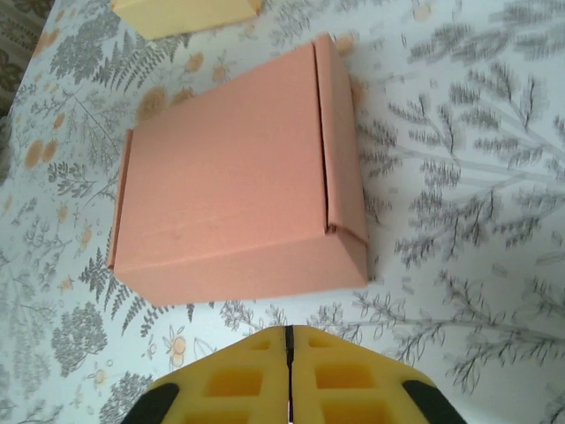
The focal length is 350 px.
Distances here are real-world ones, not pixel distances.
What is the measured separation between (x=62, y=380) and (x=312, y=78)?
29.1cm

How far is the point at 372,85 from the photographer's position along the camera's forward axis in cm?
19.8

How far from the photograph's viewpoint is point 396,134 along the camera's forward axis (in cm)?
18.1

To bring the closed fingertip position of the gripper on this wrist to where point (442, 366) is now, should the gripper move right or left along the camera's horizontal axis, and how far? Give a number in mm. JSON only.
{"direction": "right", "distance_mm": 64}

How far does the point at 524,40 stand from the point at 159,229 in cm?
20.8

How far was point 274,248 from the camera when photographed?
153mm

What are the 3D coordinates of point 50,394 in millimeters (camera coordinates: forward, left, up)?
(270, 186, -145)

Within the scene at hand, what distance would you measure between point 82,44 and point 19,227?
0.24 meters

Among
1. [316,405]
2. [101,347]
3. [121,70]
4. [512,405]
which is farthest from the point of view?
[121,70]

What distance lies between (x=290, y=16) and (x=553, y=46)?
16.6 centimetres

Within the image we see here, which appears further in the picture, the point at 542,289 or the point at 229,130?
the point at 229,130

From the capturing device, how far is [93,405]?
24.2cm

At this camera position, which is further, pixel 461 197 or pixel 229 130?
pixel 229 130

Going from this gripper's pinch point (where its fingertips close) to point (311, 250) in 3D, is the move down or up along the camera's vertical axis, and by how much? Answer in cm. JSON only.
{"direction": "up", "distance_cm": 1.9}

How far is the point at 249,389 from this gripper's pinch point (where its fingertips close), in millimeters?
23

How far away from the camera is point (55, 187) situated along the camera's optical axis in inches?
14.33

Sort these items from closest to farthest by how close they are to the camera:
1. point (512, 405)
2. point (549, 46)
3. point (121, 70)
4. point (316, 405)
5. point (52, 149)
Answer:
1. point (316, 405)
2. point (512, 405)
3. point (549, 46)
4. point (121, 70)
5. point (52, 149)

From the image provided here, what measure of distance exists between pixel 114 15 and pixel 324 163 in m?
0.40

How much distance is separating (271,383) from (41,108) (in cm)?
52.4

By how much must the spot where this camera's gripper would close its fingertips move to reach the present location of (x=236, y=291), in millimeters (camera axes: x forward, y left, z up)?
(98, 28, -9)

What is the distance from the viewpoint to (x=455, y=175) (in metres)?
0.16

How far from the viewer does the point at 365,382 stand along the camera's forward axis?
6.7 cm

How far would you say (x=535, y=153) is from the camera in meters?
0.15

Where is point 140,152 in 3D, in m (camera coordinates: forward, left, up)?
(0.224, 0.094, 0.039)

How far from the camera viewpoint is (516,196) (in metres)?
0.14

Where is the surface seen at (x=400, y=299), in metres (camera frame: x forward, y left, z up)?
(0.158, -0.053, -0.040)

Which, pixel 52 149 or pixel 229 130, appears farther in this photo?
pixel 52 149
